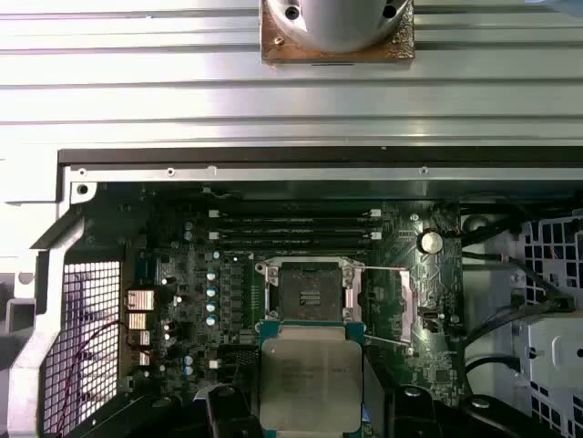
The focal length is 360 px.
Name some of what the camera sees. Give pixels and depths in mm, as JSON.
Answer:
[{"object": "cpu cover", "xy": [387, 307], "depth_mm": 336}, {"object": "silver-topped cpu", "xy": [310, 388], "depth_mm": 151}]

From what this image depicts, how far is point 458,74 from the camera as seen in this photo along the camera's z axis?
1.221ft

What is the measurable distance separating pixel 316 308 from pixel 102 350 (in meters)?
0.180

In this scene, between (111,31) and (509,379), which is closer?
(509,379)

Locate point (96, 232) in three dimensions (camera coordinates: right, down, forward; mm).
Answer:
(-127, 6, 237)

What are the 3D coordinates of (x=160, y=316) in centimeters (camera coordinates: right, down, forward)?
(-12.1, 8.8, 33.8)

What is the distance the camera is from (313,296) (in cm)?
33.6

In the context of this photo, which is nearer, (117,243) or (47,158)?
(47,158)

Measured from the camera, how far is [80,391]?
0.250 metres

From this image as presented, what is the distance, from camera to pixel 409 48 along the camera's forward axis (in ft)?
1.196

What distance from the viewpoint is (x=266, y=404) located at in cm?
15.1

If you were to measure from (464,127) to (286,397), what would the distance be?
0.328m

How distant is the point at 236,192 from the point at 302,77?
14.7cm

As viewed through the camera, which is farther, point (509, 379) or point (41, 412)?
point (509, 379)

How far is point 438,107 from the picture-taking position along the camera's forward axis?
0.370 meters

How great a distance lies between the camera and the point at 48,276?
211mm

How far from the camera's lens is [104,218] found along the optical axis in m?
0.238

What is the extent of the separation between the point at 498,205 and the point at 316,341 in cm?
29.1
